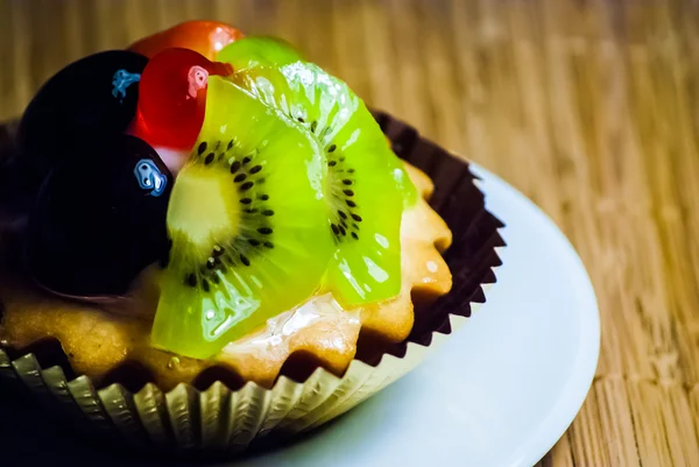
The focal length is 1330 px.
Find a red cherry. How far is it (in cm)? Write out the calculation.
Position in the image: (174, 98)
Opposite edges: (156, 146), (192, 50)
Size in pixels = sqrt((192 - 156)^2 + (146 - 50)^2) = 103 px
Physical size ≈ 1.7 cm
Depth = focal length * physical size / size in pixels = 1330 * 1.7 / 103 = 22.0 cm
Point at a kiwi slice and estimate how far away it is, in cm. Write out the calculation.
Position in the image: (240, 225)
Opposite edges: (207, 355), (268, 108)
Size in pixels = sqrt((268 - 207)^2 + (355 - 108)^2) = 254 px
Physical size ≈ 4.0 cm
Depth = focal length * physical size / size in pixels = 1330 * 4.0 / 254 = 20.9 cm
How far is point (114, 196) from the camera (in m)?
0.204
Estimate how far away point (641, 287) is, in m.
0.289
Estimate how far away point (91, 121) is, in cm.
22.0
